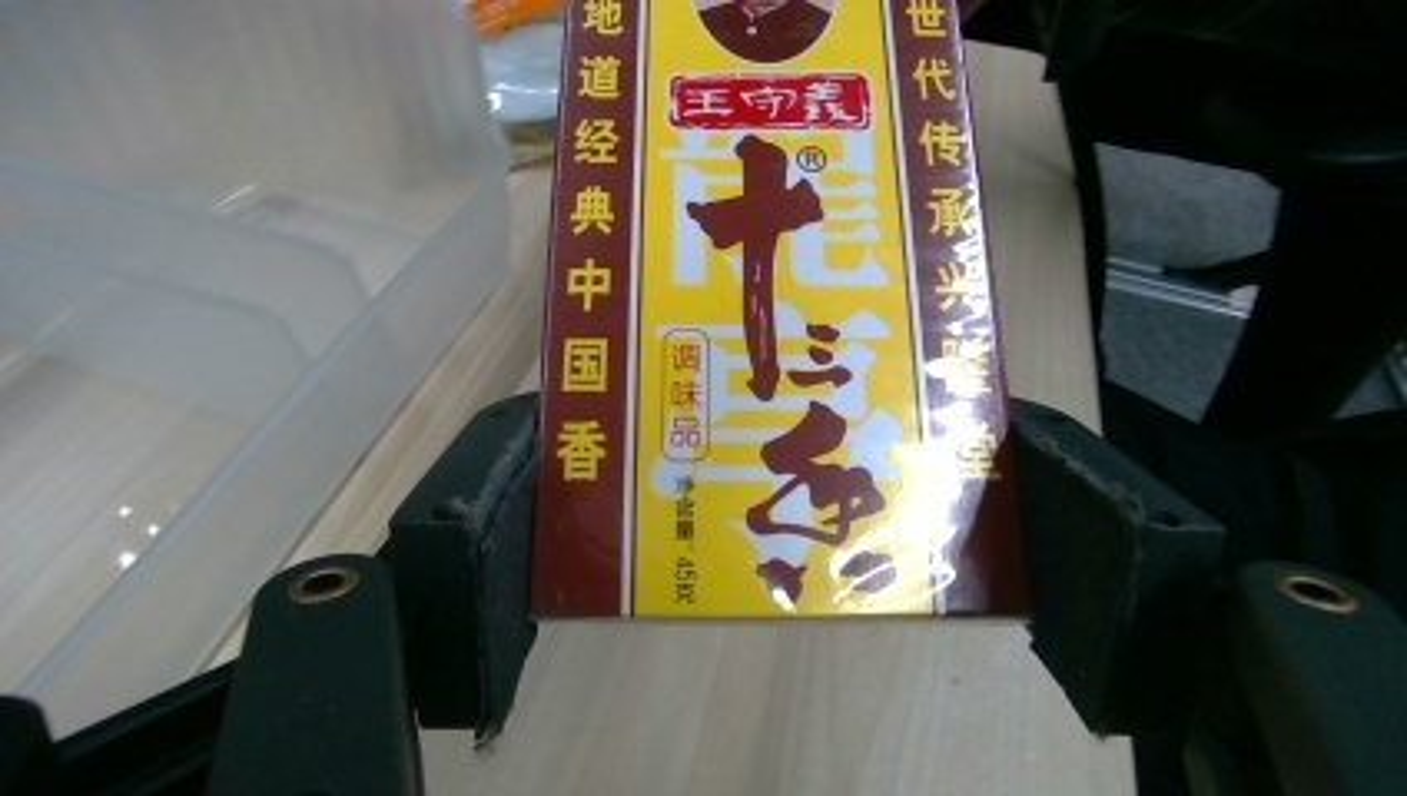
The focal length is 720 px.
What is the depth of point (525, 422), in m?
0.087
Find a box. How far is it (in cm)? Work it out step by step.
Pixel: (778, 479)
Opposite edges: (549, 308), (990, 308)
Size in pixels = 990 − 549 = 441 px
True size ≈ 5.6 cm
Depth = focal length × true size / size in pixels = 720 × 5.6 / 441 = 9.1 cm
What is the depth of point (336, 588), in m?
0.065
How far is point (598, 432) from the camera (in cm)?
8.7
